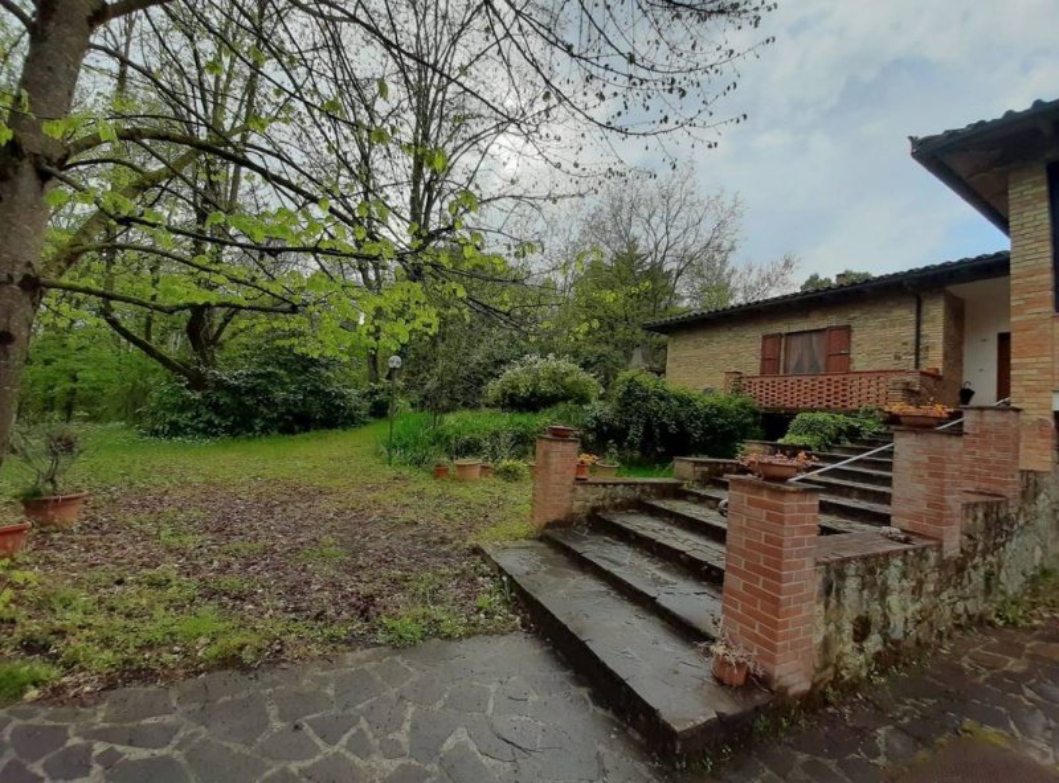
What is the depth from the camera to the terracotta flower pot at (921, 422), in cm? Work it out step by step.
Edge pixels: (896, 417), (945, 420)
Actual size across the view ~ 37.4 cm
Size in pixels = sqrt((945 - 896)**2 + (420 - 417)**2) = 49 px
Focal length ~ 470 px
Depth = focal length * actual size / size in pixels = 470 * 37.4 / 49 = 358.7 cm
